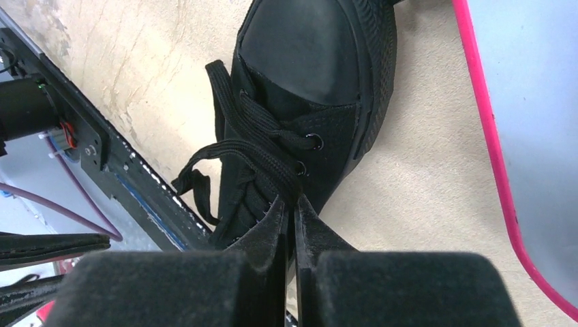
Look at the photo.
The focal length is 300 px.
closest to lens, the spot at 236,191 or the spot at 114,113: The spot at 236,191.
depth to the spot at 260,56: 13.7 centimetres.
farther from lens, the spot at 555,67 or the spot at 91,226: The spot at 91,226.
